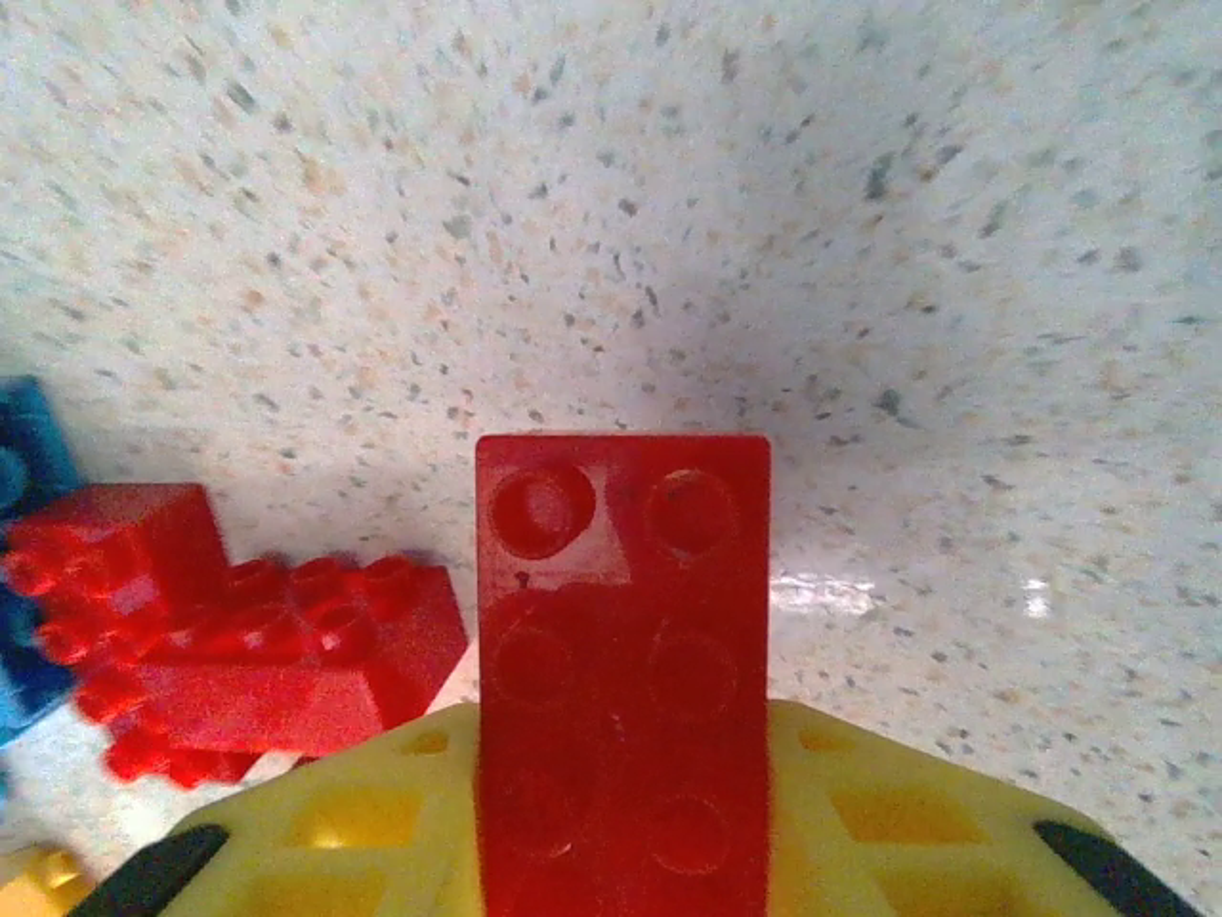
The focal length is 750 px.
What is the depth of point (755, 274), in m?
0.110
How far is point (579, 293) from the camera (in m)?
0.117
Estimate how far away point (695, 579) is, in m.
0.077
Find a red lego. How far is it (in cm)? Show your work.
Pixel: (621, 543)
Opposite edges: (484, 676), (764, 676)
Size in the image = 764 − 484 = 280 px
True size ≈ 2.9 cm
Distance from the camera = focal length × true size ÷ size in the image = 750 × 2.9 ÷ 280 = 7.8 cm
